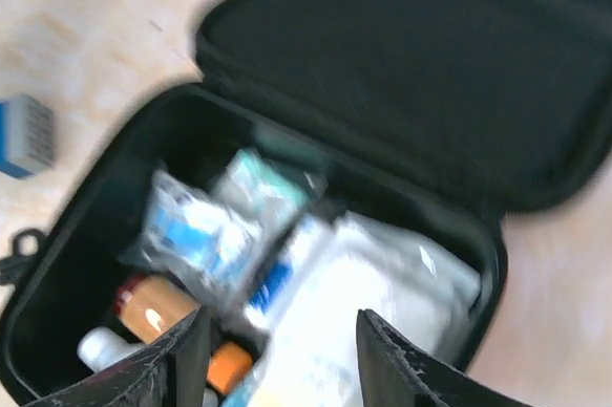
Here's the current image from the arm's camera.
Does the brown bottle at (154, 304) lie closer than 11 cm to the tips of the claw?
Nope
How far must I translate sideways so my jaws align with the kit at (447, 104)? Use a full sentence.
I need to move sideways to line up with the kit at (447, 104), and the move is 9.0 cm right.
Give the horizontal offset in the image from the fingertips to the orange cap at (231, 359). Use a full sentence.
To be in line with the orange cap at (231, 359), the fingertips should slide 3.7 cm left.
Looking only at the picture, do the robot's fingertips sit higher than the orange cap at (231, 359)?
Yep.
